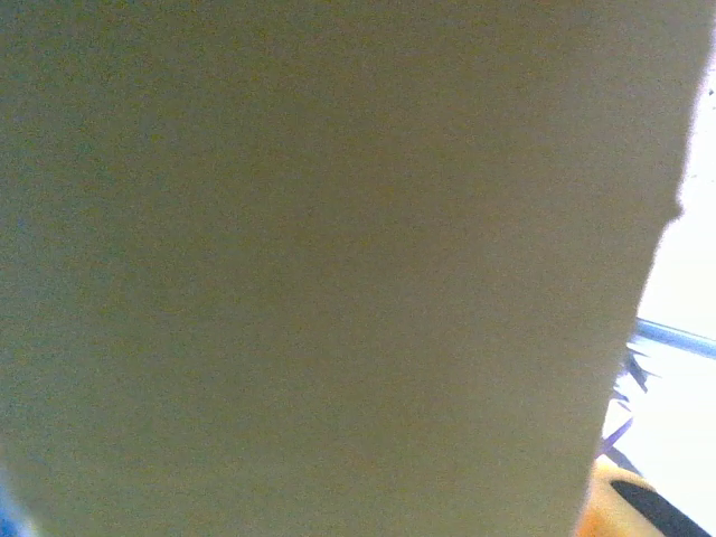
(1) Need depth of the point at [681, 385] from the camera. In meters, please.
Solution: The camera is 0.379 meters from the point at [681, 385].
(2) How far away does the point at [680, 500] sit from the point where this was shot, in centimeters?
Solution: It's roughly 49.8 centimeters from the lens.
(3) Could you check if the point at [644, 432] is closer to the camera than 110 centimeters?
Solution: yes
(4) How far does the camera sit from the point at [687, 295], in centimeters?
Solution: The point at [687, 295] sits about 28.4 centimeters away.
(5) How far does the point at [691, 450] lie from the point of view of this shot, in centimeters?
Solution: The depth is 46.9 centimeters.
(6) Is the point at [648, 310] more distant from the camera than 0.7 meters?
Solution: no
